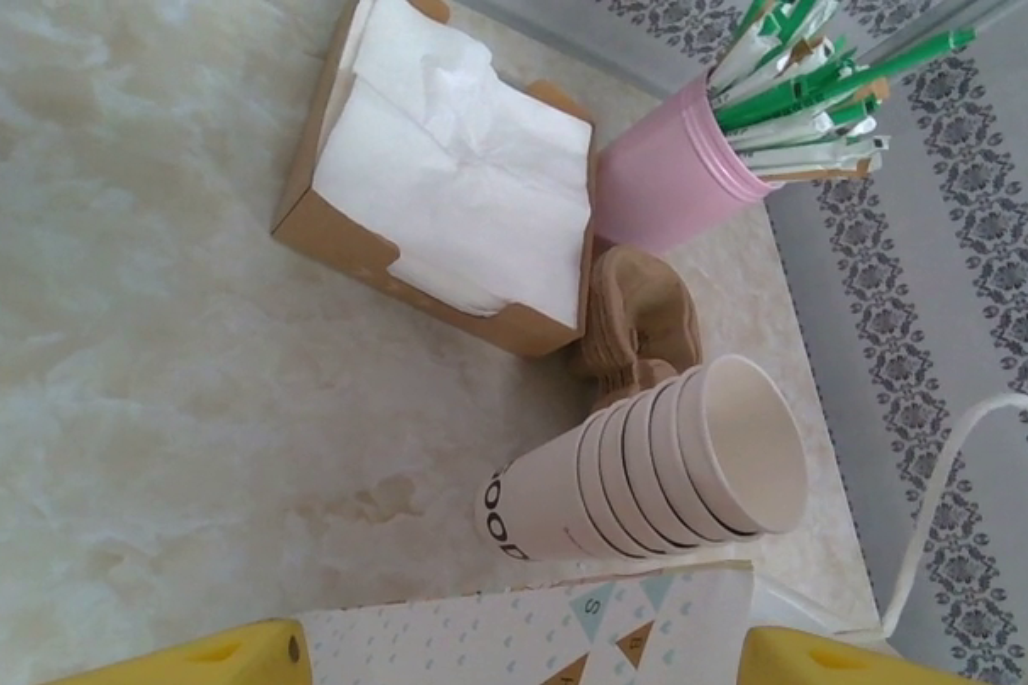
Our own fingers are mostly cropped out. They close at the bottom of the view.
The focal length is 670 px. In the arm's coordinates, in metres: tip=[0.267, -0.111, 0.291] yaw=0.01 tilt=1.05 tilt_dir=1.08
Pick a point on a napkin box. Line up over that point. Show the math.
Napkin box: at (311, 224)
Where the gripper would land: (120, 681)
Error right in the image ~ 0.038 m
Error up in the image ~ 0.243 m
Image right, in the arm's axes = (cos(yaw), sin(yaw)) = (cos(0.01), sin(0.01)) = (1.000, 0.010)
Image up, in the arm's axes = (-sin(yaw), cos(yaw)) = (-0.010, 1.000)
Move = error right * image right + error up * image up = 0.038 * (1.000, 0.010) + 0.243 * (-0.010, 1.000) = (0.036, 0.243) m
Goal = tip + move = (0.267, -0.111) + (0.036, 0.243) = (0.303, 0.132) m
Length of the move = sqrt(0.036**2 + 0.243**2) = 0.246 m
Lined up before moving (within 0.02 m)? 0.246 >= 0.02, so no
